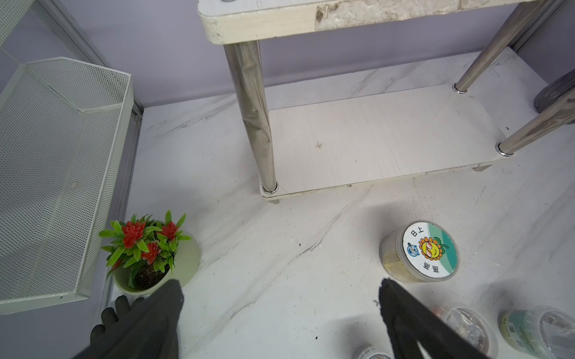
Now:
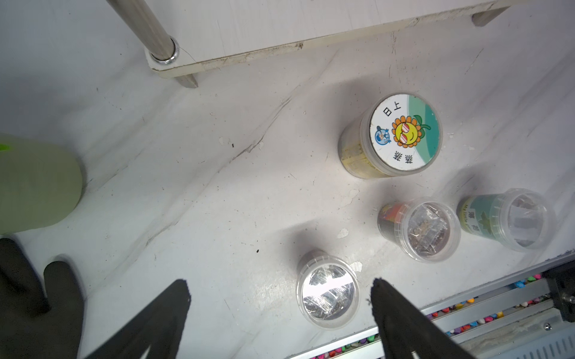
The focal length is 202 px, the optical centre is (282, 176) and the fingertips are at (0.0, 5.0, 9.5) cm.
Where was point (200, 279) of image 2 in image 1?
[268, 358]
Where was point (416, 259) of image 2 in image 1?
out of view
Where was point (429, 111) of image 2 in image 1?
[445, 235]
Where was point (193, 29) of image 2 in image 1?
[286, 175]
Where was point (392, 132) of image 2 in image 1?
[420, 248]
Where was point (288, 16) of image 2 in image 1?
[342, 169]
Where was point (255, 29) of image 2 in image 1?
[322, 176]
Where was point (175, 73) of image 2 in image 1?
[273, 198]
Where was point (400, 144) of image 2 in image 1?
[427, 257]
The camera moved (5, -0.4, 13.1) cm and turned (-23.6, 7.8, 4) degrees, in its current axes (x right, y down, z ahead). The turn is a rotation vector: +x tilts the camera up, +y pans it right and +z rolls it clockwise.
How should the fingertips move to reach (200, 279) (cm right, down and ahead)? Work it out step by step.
Same point in image 1: (268, 358)
Lens distortion: small
Without the rotation = (268, 358) rotated by (23.6, -7.8, -4) degrees = (253, 246)
Parallax in x = 253 - 200 = 53 px
Pixels from centre = 253 - 282 = -29 px
Depth = (focal length * move right - pixels from centre * move ahead) / parallax = (202 * 5 - (-29) * 13.1) / 53 = (1010 - (-379.9)) / 53 = 1389.9 / 53 = 26.2 cm
Right of the camera: about -10.6 cm
Down from the camera: about 12.5 cm
From the fingertips = (right, down, depth) - fingertips = (-10.6, 12.5, 26.2) - (0.0, 5.0, 9.5) = (-10.6, 7.5, 16.7) cm
Between the fingers? no
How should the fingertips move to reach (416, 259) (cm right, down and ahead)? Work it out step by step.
Same point in image 1: out of view, so can't triangulate
Depth: about 22.7 cm
Right of the camera: about 15.1 cm
Down from the camera: about 8.7 cm
From the fingertips = (right, down, depth) - fingertips = (15.1, 8.7, 22.7) - (0.0, 5.0, 9.5) = (15.1, 3.7, 13.2) cm
Between the fingers? no
